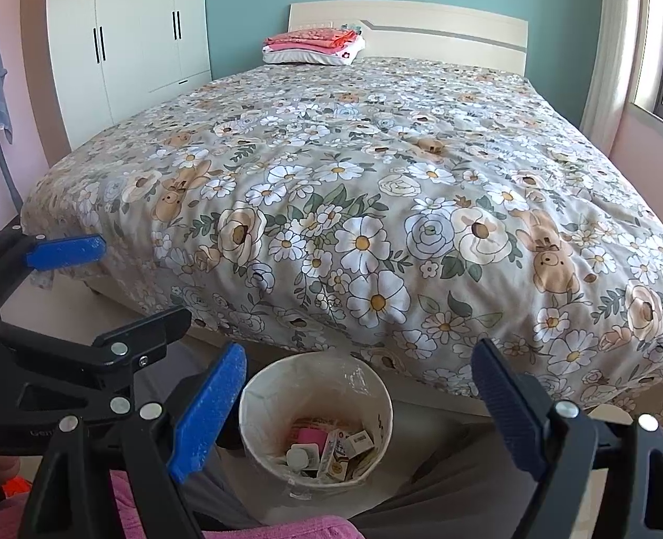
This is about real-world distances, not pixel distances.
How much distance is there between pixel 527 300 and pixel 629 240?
0.283 metres

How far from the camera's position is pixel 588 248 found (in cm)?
36.5

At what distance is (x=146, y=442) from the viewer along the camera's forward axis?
0.214 ft

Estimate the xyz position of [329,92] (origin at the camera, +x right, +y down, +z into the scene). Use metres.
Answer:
(-0.015, -0.619, 1.017)

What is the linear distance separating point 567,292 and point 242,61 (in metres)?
2.984

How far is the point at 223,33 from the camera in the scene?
2.221 m

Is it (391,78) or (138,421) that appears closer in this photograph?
(138,421)

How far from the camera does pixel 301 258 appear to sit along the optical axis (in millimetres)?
424

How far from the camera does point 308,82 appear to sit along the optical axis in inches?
50.73

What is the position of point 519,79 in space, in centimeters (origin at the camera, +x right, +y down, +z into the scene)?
(121.1, -125.1, 157.9)

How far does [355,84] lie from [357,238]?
109.6 centimetres

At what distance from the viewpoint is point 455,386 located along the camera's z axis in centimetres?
46.7

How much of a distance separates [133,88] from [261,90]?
56.72 inches

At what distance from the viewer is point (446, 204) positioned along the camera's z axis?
1.355 feet

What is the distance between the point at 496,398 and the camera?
0.090 m

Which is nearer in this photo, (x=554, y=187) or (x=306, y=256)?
(x=306, y=256)

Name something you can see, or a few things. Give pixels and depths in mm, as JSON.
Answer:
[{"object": "round white lined wastebasket", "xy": [255, 415], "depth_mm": 528}, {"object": "floral-quilted bed", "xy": [360, 210], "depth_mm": 422}]
